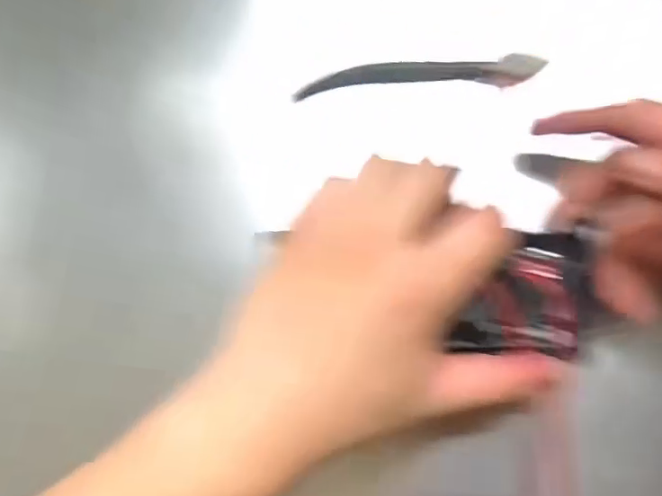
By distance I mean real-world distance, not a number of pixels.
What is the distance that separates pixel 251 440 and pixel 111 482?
0.209 ft

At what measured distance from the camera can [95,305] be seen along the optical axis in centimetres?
71.5

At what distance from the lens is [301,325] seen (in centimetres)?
21.5

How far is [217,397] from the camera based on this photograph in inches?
8.59

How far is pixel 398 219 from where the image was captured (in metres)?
0.215

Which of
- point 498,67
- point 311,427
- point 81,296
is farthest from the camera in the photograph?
point 81,296

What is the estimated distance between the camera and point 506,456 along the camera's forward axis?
27.9 cm

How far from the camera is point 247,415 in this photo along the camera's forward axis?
8.40 inches

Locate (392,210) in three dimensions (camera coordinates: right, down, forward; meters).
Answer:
(0.025, -0.015, 0.215)

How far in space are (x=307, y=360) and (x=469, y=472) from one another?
0.442ft

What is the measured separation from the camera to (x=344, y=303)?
215 mm

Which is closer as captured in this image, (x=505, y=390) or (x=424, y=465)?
(x=505, y=390)

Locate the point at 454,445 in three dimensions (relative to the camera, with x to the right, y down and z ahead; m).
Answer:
(0.069, 0.110, 0.289)

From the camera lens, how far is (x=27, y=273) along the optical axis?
0.652 metres

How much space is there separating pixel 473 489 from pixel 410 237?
15.7 cm

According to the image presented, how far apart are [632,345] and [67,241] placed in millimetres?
645

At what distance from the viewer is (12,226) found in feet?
2.078

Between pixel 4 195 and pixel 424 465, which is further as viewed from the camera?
pixel 4 195

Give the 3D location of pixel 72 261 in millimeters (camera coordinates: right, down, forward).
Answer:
(-323, 16, 690)

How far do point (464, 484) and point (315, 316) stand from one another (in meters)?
0.145

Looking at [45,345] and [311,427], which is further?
[45,345]

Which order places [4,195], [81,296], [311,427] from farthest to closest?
[81,296] → [4,195] → [311,427]
